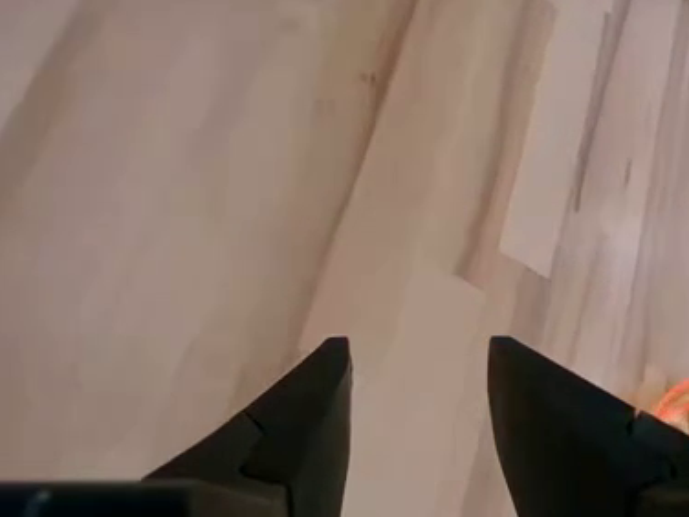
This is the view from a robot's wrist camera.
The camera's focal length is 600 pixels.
how far away is the spot at <145, 175> from the camera in this shot
Answer:
around 24.6 cm
What is the distance between the spot at <206, 369> and the spot at <32, 48>, measured point to point?
Answer:
around 14.2 cm
Would you say the spot at <633, 66> or the spot at <275, 127> is farther from the camera?
Answer:
the spot at <633, 66>
